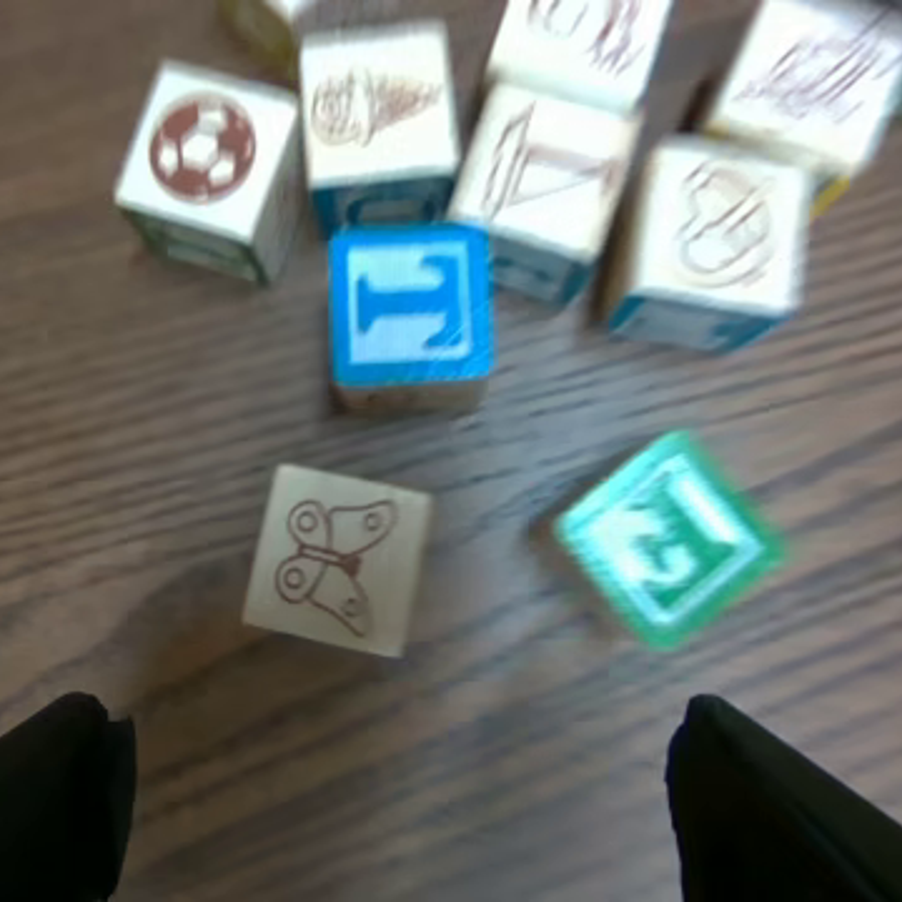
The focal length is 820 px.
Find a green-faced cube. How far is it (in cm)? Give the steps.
Location: (665, 537)
Opposite edges: (612, 472), (723, 608)
Size in pixels = sqrt((723 - 612)^2 + (608 - 472)^2) = 176 px
Real size: about 3.1 cm
Depth = focal length * real size / size in pixels = 820 * 3.1 / 176 = 14.4 cm
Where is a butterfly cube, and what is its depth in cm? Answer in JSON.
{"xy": [336, 557], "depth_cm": 14.9}
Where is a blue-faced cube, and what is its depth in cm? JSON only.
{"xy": [409, 316], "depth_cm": 15.3}
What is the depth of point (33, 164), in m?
0.196
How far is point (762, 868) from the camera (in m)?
0.072
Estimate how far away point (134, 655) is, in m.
0.179
